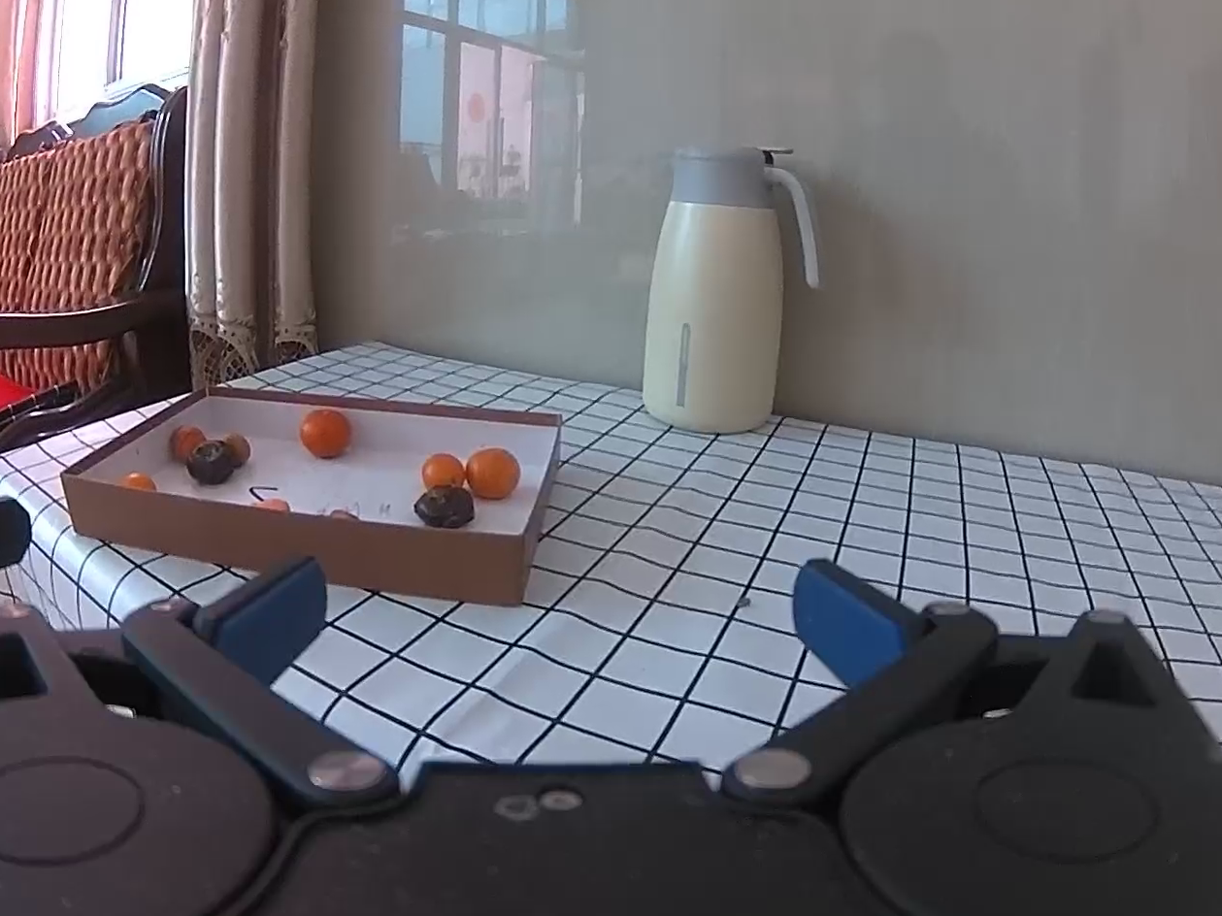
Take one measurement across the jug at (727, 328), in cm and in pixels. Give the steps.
True size ~ 27.2 cm
Opposite edges: (712, 432), (755, 149)
Apparent size = sqrt((755 - 712)**2 + (432 - 149)**2) = 286 px
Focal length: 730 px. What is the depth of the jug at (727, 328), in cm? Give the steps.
Depth = focal length * true size / apparent size = 730 * 27.2 / 286 = 69.4 cm
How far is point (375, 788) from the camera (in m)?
0.05
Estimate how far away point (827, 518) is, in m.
0.52
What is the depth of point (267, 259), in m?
0.96
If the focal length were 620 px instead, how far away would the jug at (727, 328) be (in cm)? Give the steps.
Depth = focal length * true size / apparent size = 620 * 27.2 / 286 = 59.0 cm
